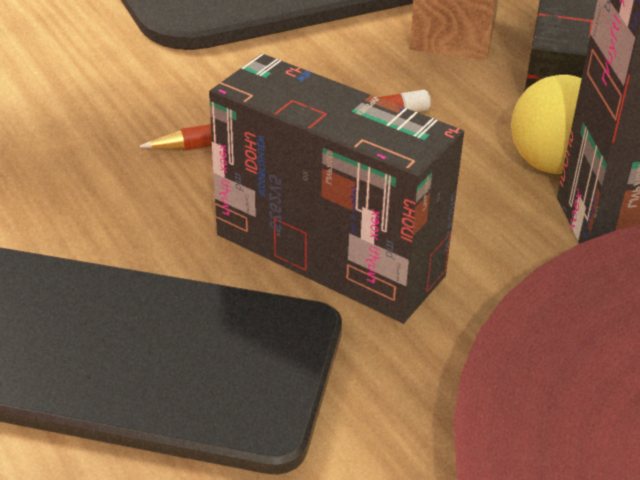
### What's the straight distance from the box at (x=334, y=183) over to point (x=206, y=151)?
110 millimeters

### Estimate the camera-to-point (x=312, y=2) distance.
534 millimeters

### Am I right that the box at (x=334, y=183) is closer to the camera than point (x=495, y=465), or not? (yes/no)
No

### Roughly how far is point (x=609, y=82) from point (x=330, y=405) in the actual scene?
146 millimeters

